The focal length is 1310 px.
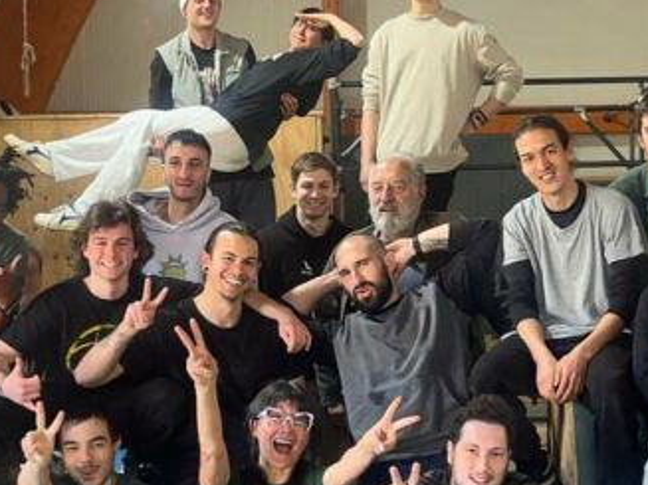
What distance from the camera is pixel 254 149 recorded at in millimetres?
4975

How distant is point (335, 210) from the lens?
427 centimetres

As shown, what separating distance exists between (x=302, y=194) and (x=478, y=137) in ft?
17.7

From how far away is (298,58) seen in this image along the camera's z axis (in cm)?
489

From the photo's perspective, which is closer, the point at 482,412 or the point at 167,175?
the point at 482,412

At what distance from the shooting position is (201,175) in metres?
4.13

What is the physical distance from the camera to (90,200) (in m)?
4.84

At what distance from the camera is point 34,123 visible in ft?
26.3

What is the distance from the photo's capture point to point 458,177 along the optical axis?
28.5 feet

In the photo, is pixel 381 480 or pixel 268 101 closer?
pixel 381 480

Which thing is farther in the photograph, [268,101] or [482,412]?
[268,101]

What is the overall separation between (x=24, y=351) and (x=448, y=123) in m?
1.99

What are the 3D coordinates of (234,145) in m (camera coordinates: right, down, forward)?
(-0.33, -0.35, 4.83)

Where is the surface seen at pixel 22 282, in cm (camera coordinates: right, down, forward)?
(-98, 13, 429)

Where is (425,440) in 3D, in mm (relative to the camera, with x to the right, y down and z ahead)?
(266, 521, 3418)

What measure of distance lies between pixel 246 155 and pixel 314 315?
4.00 feet

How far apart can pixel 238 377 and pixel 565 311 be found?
2.99ft

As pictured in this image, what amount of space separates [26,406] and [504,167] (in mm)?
5558

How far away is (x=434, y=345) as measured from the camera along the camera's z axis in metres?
3.54

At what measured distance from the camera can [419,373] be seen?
3.49m

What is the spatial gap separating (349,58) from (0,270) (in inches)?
63.0
